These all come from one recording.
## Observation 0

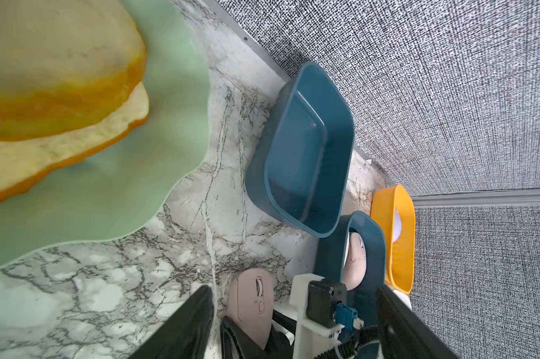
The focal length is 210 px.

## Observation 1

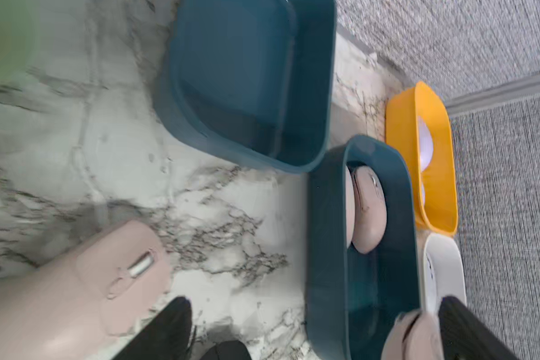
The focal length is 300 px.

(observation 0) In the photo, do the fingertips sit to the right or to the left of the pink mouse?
Left.
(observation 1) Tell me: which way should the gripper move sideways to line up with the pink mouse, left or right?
Left.
